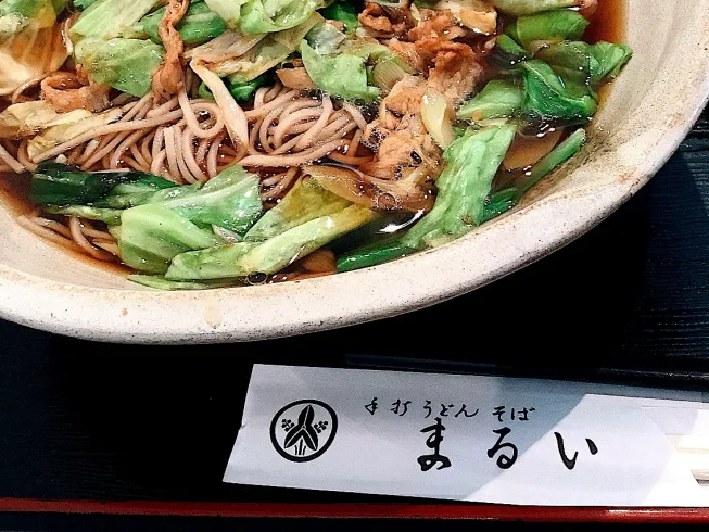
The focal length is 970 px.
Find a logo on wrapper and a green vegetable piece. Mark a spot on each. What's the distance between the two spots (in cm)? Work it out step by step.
Logo on wrapper: pixel (303, 430), depth ≈ 24.8 cm
Green vegetable piece: pixel (267, 249), depth ≈ 25.0 cm
Difference across the image ≈ 4.7 cm
Depth difference = 25.0 - 24.8 = 0.2 cm
Total distance = √(difference across the image² + depth difference²) = √(4.7² + 0.2²) = 4.7 cm
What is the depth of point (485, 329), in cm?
26.1
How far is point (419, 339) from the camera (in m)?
0.26
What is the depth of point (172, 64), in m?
0.29
